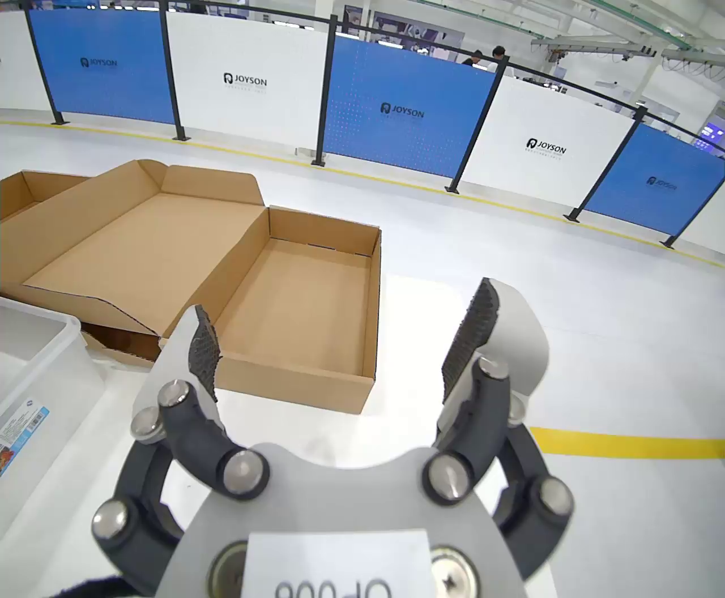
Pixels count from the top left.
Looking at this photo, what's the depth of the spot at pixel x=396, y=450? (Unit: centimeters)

27.2

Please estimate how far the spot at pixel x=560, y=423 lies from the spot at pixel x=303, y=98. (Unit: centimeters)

280.5

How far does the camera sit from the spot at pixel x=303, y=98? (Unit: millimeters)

2310

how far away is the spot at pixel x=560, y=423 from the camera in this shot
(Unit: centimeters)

100.0

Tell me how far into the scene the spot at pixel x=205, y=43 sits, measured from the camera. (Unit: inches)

83.7

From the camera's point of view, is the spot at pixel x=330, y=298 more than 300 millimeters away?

yes

